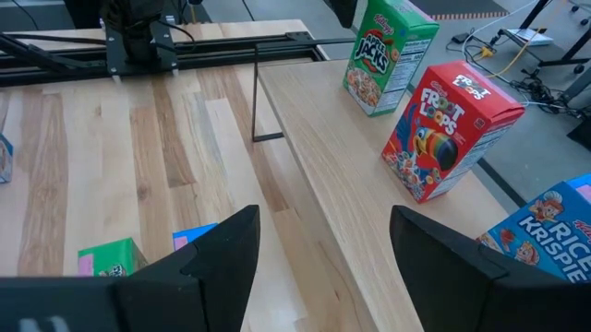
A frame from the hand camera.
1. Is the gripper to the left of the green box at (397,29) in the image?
Yes.
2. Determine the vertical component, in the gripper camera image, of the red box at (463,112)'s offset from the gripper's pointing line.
Up: 1.5 cm.
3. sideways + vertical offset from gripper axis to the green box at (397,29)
Right: 8.9 cm, up: 8.2 cm.
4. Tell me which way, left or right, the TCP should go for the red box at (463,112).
Right.
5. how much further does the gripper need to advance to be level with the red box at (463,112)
Roughly 13.9 cm.
